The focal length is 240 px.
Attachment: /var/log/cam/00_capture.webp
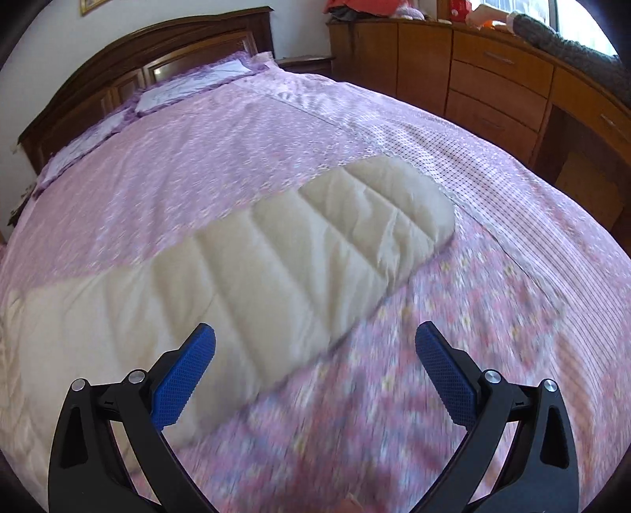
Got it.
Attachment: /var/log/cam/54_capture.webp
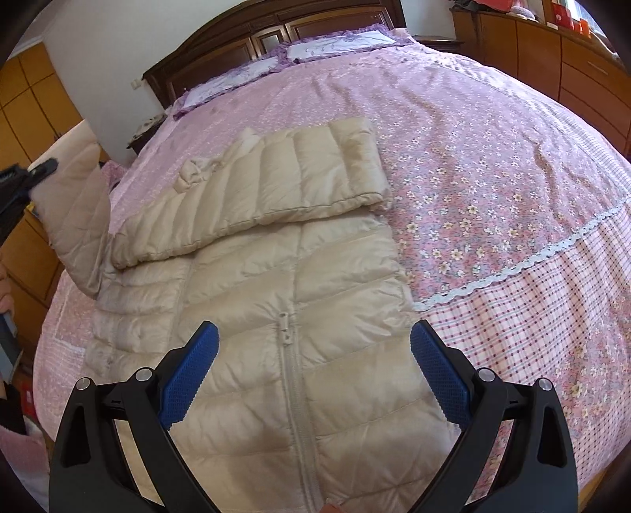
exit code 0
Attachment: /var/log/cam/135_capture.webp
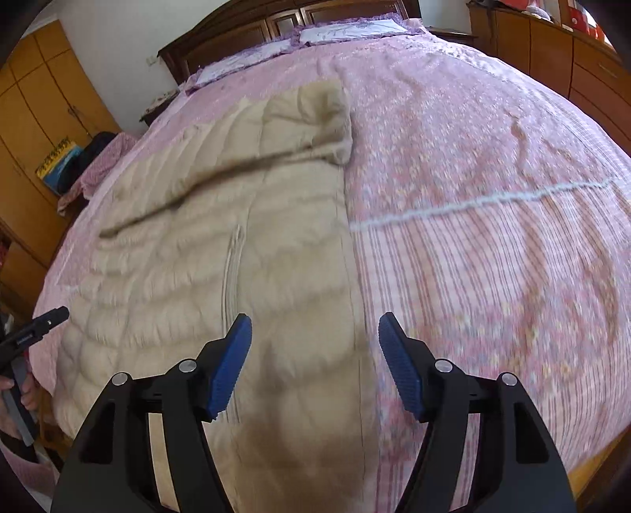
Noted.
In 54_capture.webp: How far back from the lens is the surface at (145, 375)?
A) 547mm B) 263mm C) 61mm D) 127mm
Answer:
C
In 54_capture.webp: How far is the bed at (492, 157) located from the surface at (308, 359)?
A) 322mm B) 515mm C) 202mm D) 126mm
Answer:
A
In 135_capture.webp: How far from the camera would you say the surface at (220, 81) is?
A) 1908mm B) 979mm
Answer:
B
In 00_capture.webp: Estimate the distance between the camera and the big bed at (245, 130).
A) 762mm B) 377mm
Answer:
B
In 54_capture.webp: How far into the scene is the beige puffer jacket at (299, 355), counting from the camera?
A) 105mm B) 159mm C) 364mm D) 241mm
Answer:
B
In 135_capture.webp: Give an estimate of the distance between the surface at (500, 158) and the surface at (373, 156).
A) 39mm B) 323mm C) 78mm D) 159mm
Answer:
D
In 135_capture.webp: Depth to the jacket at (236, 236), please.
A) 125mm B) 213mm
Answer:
B
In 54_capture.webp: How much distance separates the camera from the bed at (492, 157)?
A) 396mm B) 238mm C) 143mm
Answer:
B
